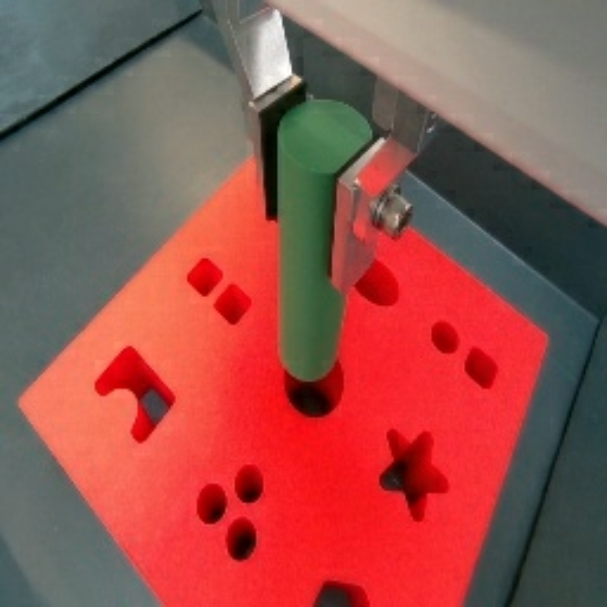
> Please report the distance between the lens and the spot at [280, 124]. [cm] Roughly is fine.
13
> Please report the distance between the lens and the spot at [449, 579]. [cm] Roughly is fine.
18
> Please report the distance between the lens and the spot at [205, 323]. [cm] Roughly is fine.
23
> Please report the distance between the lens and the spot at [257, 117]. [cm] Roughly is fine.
13
